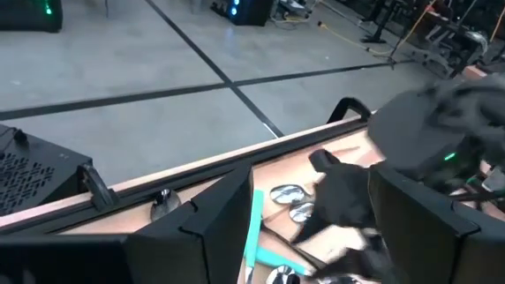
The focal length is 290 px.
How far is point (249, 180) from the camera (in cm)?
9.5
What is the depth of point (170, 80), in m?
2.040
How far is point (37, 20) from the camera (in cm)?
194.7
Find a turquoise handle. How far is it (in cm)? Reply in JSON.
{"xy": [253, 240], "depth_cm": 37.0}
